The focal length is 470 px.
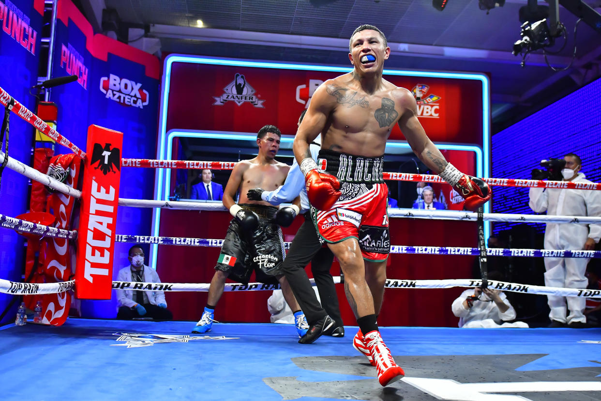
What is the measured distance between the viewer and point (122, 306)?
179 inches

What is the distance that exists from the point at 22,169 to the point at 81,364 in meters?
0.85

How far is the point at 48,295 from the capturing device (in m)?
2.57

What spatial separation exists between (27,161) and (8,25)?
84cm

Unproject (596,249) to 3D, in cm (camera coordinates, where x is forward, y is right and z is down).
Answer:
(539, 342, 57)

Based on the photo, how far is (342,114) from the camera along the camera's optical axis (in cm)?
188

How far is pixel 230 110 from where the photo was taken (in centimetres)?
609

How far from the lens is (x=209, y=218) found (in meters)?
5.07

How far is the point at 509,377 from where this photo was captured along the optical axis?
1569 mm

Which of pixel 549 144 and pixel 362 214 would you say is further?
pixel 549 144

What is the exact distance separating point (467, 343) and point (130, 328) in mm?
1865

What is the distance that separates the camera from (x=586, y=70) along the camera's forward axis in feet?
26.3

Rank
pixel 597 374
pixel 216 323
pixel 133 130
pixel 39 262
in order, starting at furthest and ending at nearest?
1. pixel 133 130
2. pixel 216 323
3. pixel 39 262
4. pixel 597 374

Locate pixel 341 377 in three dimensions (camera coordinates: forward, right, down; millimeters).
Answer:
(1552, 136, 586)

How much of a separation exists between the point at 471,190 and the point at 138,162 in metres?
2.00

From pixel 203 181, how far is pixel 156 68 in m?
1.71

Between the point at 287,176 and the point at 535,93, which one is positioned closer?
the point at 287,176

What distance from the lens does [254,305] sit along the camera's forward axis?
5035mm

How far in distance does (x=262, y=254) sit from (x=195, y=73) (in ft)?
13.1

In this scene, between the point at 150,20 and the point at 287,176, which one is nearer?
the point at 287,176

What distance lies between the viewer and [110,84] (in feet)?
18.9

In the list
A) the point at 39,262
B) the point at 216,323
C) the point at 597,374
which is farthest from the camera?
the point at 216,323

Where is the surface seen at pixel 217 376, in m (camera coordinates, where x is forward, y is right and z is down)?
(1.48, -0.26, 0.56)
